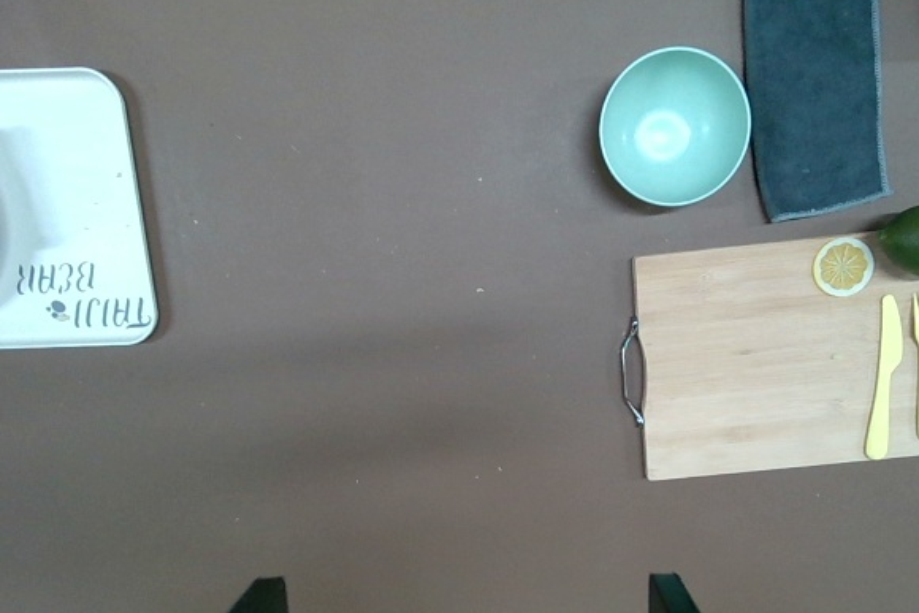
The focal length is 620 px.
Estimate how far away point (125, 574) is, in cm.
70.1
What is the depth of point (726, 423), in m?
0.643
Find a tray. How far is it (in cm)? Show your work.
Location: (80, 217)
Edges: (79, 68), (79, 346)
Size in the image = 346 − 68 = 278 px
Real size ≈ 27.2 cm
Depth = focal length × real size / size in the image = 620 × 27.2 / 278 = 60.7 cm
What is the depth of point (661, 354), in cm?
62.8
